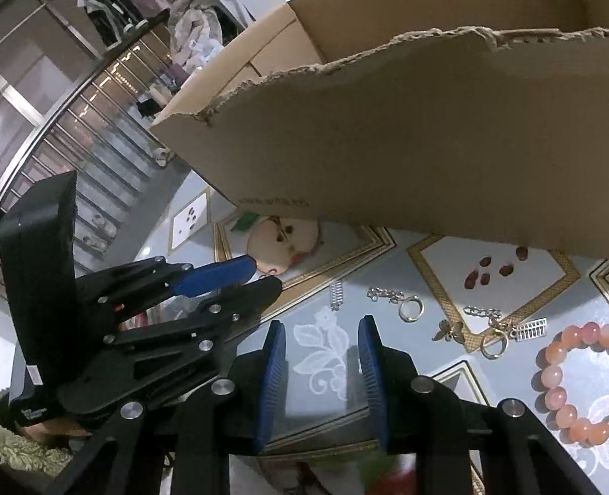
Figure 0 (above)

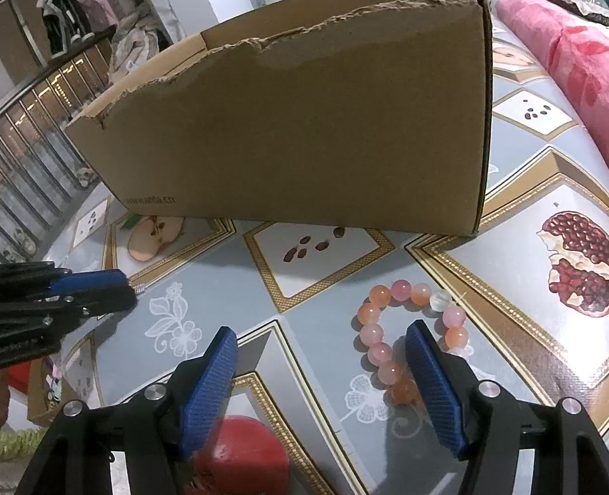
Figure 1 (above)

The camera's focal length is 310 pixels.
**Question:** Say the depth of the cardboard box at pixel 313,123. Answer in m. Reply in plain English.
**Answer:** In this image, the depth of the cardboard box at pixel 313,123 is roughly 0.121 metres.

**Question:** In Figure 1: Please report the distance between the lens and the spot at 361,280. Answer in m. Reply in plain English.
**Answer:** The picture puts the spot at 361,280 at a depth of 0.150 metres.

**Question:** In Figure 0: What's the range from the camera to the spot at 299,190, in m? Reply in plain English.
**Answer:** The picture puts the spot at 299,190 at a depth of 0.184 metres.

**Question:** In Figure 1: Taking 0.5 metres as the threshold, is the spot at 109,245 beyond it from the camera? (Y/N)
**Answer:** N

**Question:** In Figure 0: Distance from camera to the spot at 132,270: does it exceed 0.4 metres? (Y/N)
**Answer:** N

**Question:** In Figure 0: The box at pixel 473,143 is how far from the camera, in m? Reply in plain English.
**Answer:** The range from the camera to the box at pixel 473,143 is 0.089 metres.

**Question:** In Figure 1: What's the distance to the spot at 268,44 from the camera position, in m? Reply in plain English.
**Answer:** The spot at 268,44 sits 0.096 metres from the camera.

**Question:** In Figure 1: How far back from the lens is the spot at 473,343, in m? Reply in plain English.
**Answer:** From the lens, the spot at 473,343 is about 0.110 metres away.

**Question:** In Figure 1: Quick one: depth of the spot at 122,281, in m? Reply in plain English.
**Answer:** Seen from the camera, the spot at 122,281 lies at a depth of 0.193 metres.

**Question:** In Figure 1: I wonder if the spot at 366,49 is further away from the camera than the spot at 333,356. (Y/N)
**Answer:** N

